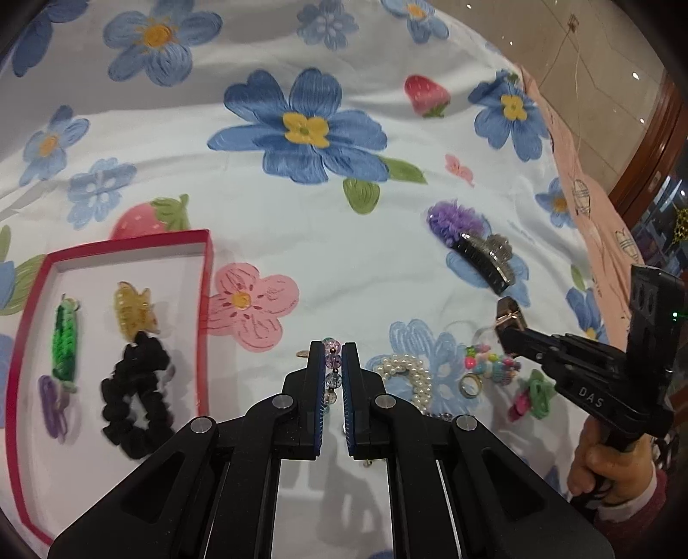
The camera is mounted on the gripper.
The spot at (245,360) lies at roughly 18 centimeters from the camera.
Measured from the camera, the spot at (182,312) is 19 centimeters away.
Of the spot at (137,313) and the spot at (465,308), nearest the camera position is the spot at (137,313).
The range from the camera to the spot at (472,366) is 22 centimeters.
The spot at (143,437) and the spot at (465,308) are 30 centimeters apart.
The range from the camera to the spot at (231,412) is 16 centimeters.
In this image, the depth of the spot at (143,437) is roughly 11 centimeters.
